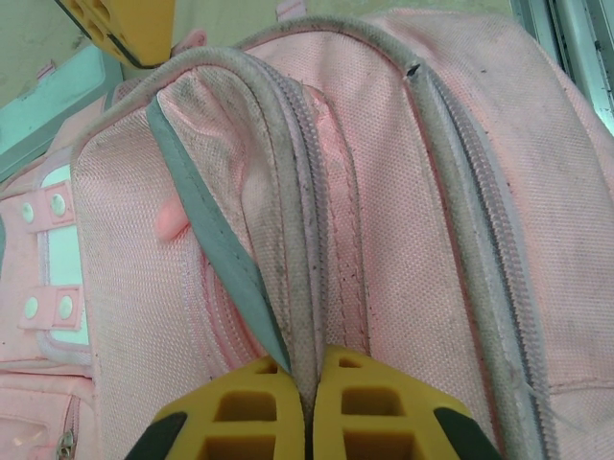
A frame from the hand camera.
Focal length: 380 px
Prompt: depth of the spot at pixel (259, 182)
Report lengths in centimetres.
Response: 9.5 cm or so.

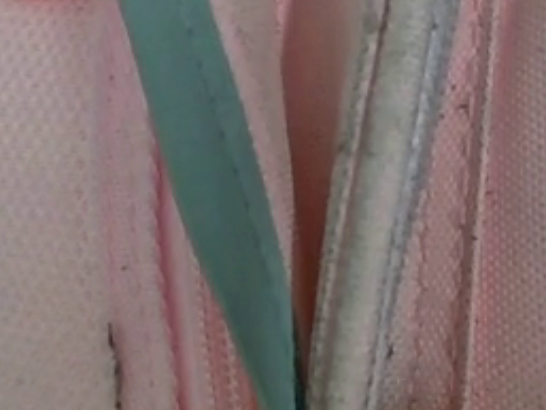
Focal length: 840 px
Prompt: depth of the spot at pixel (126, 190)
Report lengths in centimetres.
Response: 12.4 cm or so.

